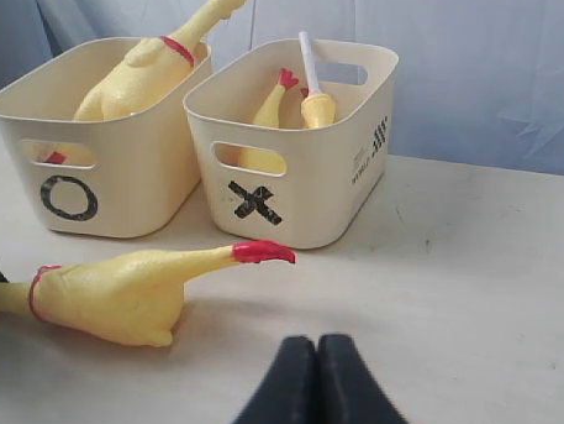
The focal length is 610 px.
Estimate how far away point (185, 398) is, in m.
0.481
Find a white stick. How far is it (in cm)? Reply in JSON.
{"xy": [309, 59], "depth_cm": 73.9}
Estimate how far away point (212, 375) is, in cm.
49.9
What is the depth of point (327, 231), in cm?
62.3
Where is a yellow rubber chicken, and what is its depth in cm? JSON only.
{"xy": [125, 298], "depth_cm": 48.8}
